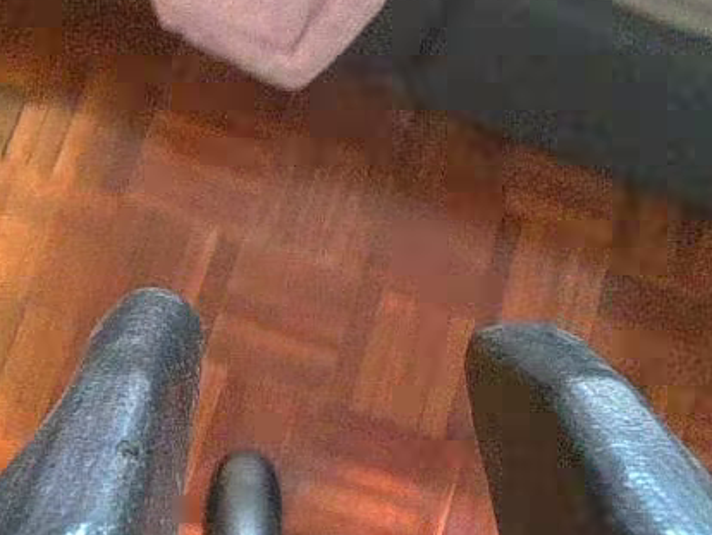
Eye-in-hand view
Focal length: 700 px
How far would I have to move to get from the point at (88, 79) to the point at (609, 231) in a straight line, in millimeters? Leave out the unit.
590
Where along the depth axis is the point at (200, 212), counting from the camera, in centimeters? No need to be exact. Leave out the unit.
70
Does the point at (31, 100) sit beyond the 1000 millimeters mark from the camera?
nope
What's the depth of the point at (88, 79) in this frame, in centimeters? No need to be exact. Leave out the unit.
70
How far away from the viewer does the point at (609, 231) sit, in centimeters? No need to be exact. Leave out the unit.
81
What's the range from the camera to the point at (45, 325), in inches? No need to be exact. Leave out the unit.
26
